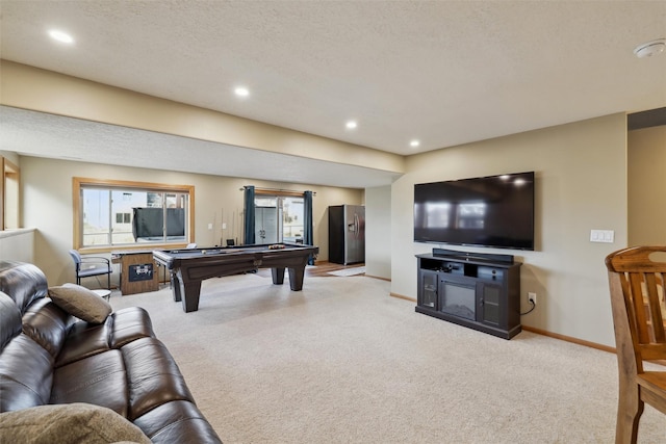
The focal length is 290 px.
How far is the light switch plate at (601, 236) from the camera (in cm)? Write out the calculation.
Endpoints: (589, 235), (614, 236)
Physical span ~ 25.5 cm
Apparent span = sqrt((614 - 589)**2 + (236 - 235)**2) = 25 px
Distance = focal length * physical span / apparent span = 290 * 25.5 / 25 = 295.8 cm
